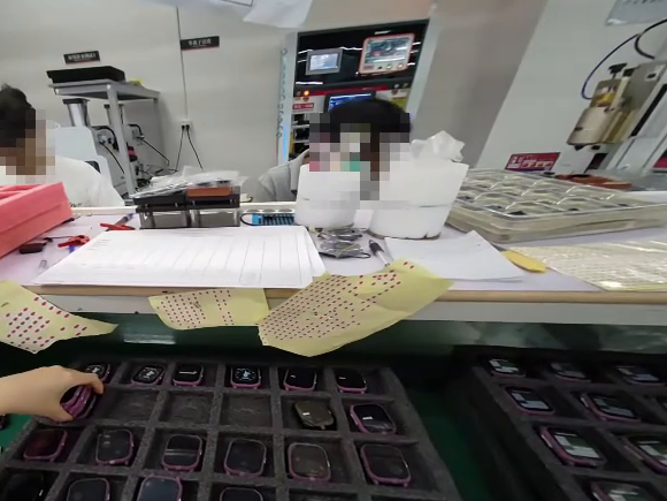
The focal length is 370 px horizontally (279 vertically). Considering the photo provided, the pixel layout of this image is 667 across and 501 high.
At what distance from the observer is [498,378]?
1.659 feet

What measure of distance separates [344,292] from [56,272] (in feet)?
1.041

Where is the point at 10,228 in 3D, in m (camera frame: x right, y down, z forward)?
(-0.418, -0.055, 0.404)

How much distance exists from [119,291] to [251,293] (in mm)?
143

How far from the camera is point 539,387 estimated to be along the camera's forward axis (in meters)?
0.502

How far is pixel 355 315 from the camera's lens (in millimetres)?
399

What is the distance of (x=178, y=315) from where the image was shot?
0.369m

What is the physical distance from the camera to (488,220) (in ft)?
1.858

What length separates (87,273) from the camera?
13.76 inches

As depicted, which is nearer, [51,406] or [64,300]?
[51,406]

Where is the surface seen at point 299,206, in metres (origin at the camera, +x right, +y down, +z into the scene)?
(-0.053, -0.085, 0.595)

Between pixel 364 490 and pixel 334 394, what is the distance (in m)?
0.144

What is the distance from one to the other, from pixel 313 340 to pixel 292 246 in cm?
15.5

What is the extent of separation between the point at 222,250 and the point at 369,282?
0.600 ft

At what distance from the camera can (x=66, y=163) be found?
1071 mm

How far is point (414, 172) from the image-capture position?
20.68 inches

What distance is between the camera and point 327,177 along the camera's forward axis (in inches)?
23.18

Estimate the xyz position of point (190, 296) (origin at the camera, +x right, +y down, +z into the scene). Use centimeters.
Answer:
(-14.1, 5.9, 35.8)

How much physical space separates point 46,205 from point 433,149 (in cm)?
51.8
